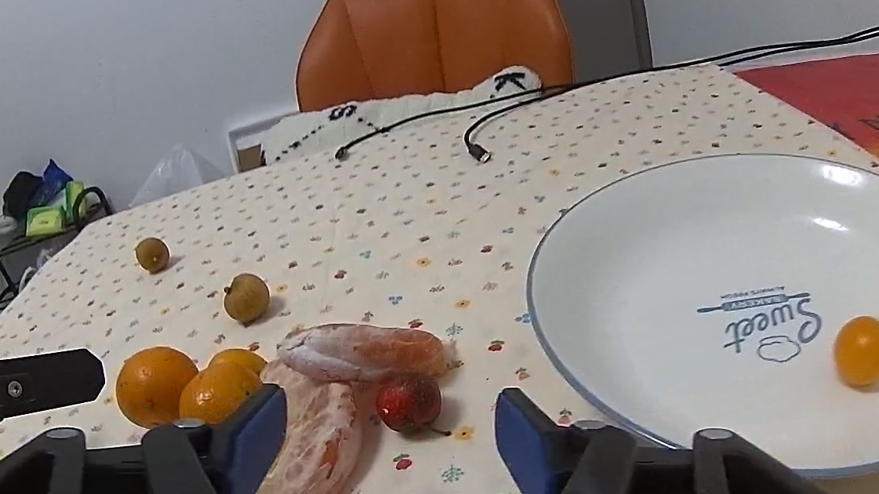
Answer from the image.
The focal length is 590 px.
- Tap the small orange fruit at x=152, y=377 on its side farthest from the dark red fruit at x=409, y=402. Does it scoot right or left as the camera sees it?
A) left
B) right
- B
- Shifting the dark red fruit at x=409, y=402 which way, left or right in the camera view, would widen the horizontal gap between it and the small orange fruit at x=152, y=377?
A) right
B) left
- A
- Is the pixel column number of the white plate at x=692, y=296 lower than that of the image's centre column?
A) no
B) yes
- A
